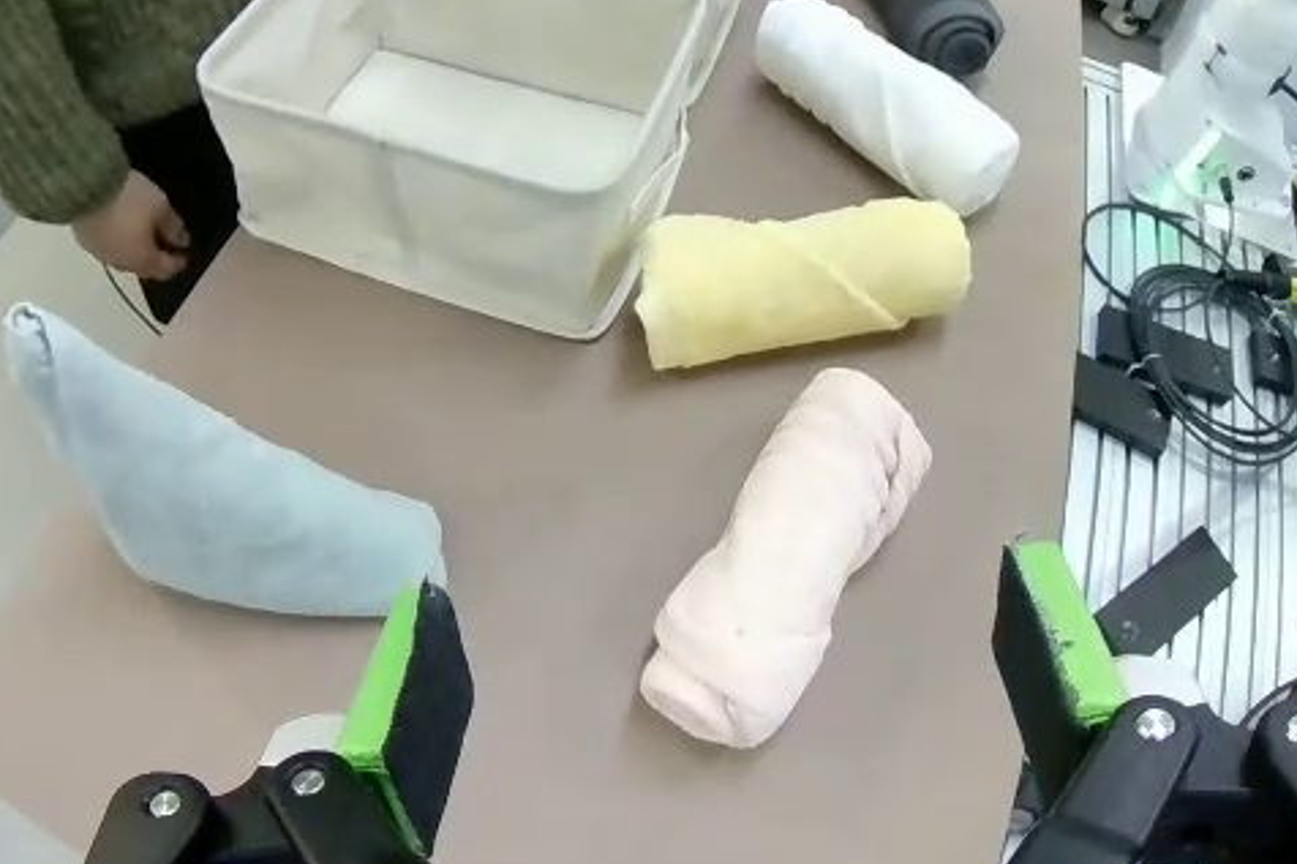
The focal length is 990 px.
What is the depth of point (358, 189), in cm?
58.2
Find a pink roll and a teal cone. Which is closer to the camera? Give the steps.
Pink roll: pixel (788, 557), depth ≈ 47.8 cm
Teal cone: pixel (205, 500), depth ≈ 43.2 cm
Depths: 43.2 < 47.8
Closer to the camera: teal cone
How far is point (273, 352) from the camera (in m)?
0.61
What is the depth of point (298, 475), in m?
0.47
